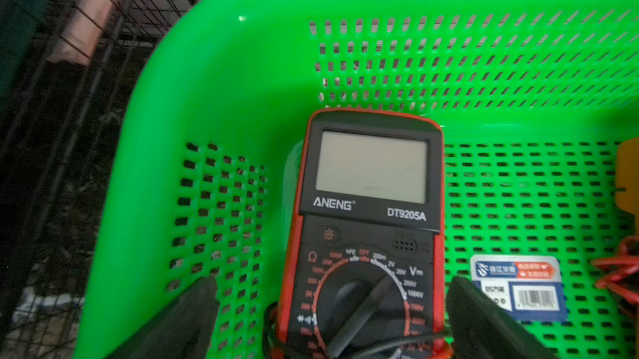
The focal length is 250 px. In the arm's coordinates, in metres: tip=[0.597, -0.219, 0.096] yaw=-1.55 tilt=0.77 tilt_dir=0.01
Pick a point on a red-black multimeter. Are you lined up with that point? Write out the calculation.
Red-black multimeter: pixel (363, 283)
Spot straight below the gripper: (329, 276)
Gap right in the picture ≈ 0.018 m
Gap up in the picture ≈ -0.003 m
Picture right, in the arm's axes = (cos(yaw), sin(yaw)) = (cos(-1.55), sin(-1.55)) = (0.021, -1.000)
Picture up, in the arm's axes = (-sin(yaw), cos(yaw)) = (1.000, 0.021)
Move = gap right × picture right + gap up × picture up = 0.018 × (0.021, -1.000) + (-0.003) × (1.000, 0.021) = (-0.003, -0.018) m
Goal = tip + move = (0.597, -0.219) + (-0.003, -0.018) = (0.594, -0.237) m
Distance to move = √((-0.003)² + (-0.018)²) = 0.018 m
Lined up (within 0.02 m)? 0.018 < 0.02, so yes
